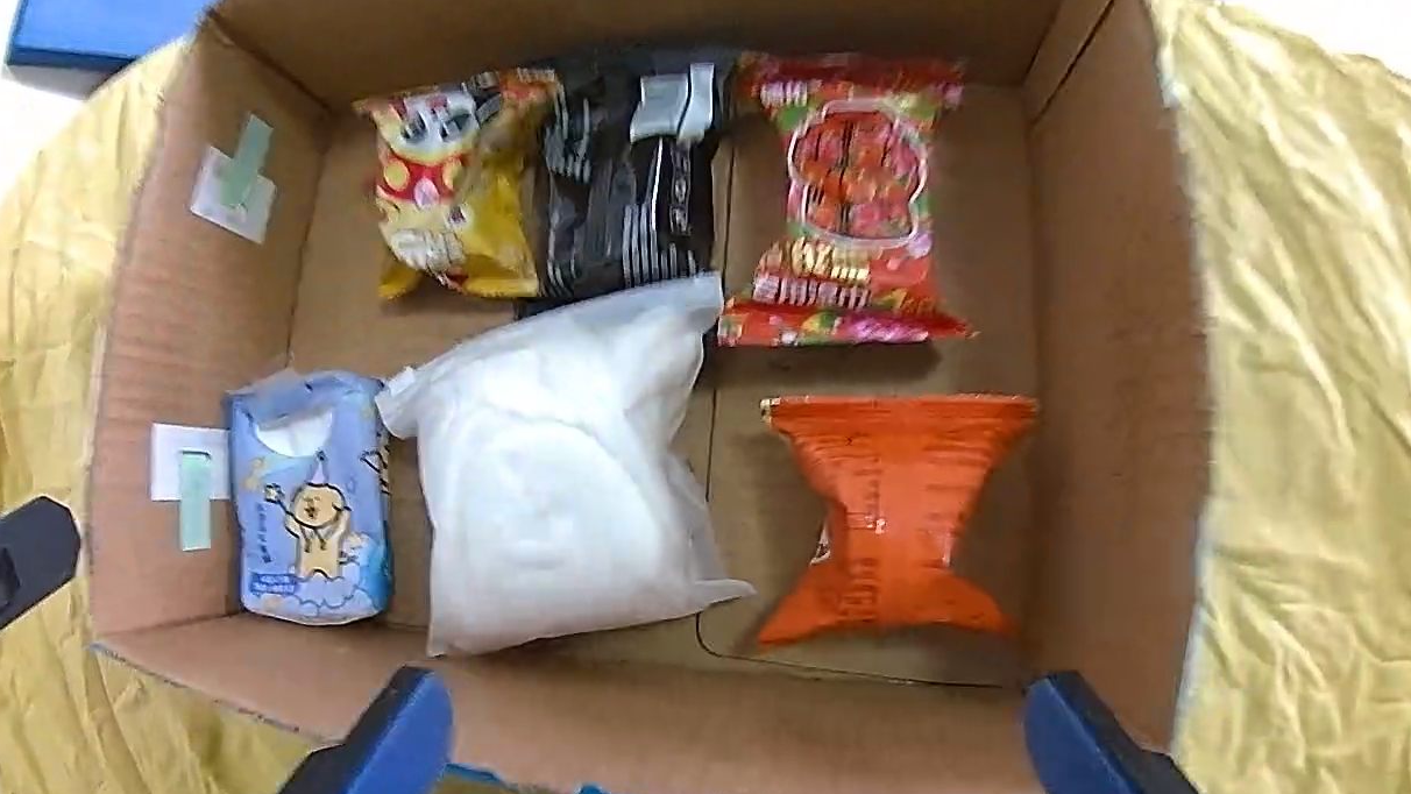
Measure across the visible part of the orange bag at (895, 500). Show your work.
True size ~ 6.9 cm
Opposite edges: (895, 397), (895, 630)
Size in pixels = 630 - 397 = 233 px
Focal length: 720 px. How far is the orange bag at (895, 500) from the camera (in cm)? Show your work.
Distance = focal length * true size / size in pixels = 720 * 6.9 / 233 = 21.3 cm
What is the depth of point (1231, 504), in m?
0.219
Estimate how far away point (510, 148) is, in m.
0.220
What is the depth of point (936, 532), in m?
0.202
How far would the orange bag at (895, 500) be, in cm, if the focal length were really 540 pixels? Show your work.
Distance = focal length * true size / size in pixels = 540 * 6.9 / 233 = 16.0 cm
